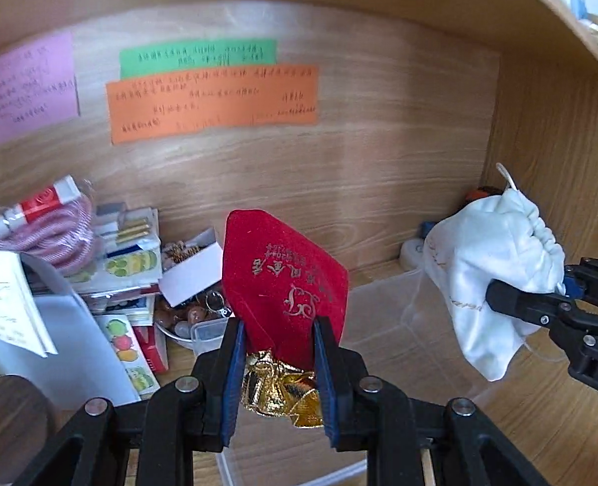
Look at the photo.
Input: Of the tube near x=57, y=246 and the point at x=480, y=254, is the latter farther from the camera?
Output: No.
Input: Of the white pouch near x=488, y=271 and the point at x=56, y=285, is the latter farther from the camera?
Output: Yes.
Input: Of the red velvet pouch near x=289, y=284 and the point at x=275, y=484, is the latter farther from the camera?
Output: Yes.
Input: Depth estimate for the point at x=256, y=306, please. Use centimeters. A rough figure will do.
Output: 12 cm.
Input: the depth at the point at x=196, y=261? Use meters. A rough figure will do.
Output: 0.26 m.
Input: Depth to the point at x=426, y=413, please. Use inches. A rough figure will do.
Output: 3 in.
